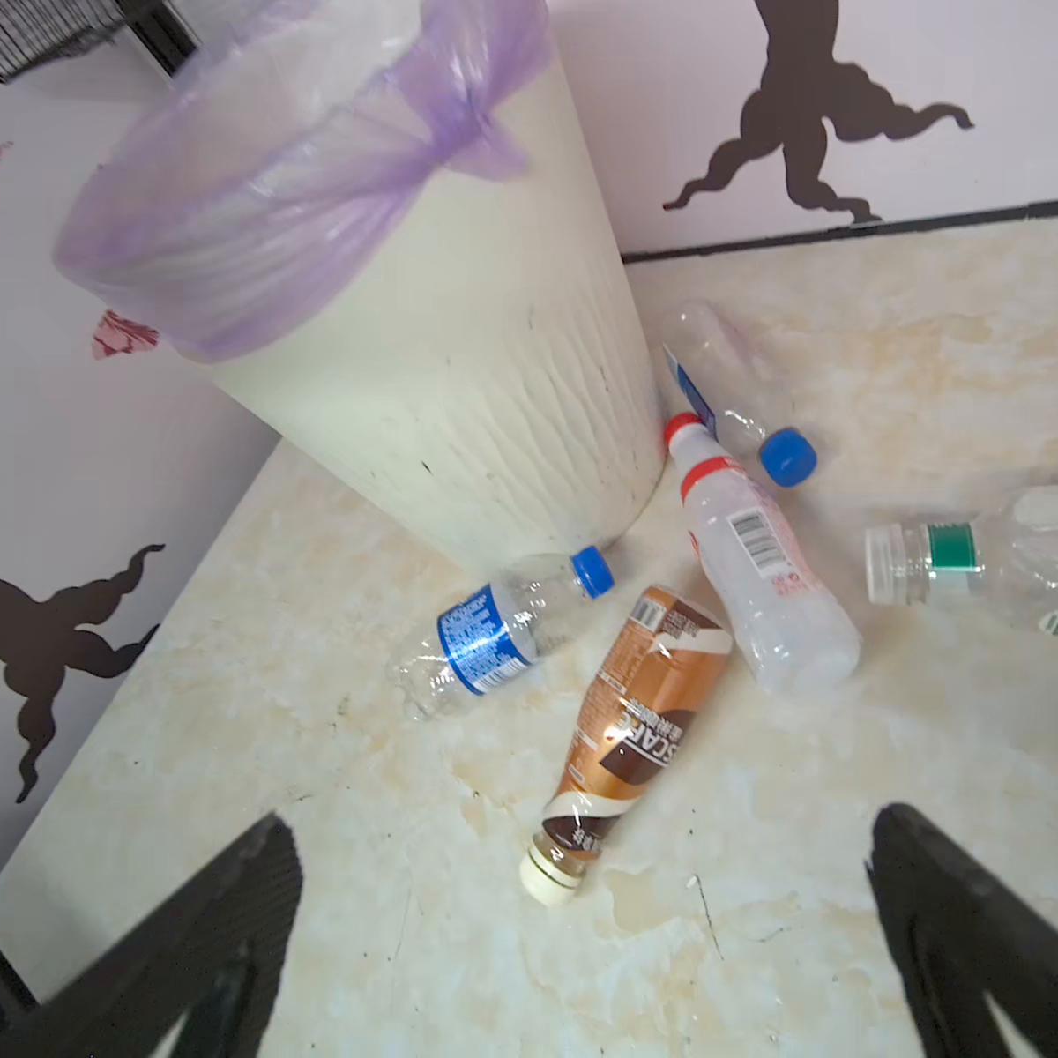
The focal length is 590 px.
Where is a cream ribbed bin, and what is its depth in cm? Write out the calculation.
Pixel: (475, 384)
Endpoints: (280, 432), (557, 56)
Size in pixels = sqrt((557 - 280)^2 + (432 - 56)^2) = 467 px
Physical size: about 21.0 cm
Depth = focal length * physical size / size in pixels = 590 * 21.0 / 467 = 26.5 cm
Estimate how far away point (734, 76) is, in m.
0.481
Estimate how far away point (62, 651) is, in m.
0.593
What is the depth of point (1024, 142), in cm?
44.2
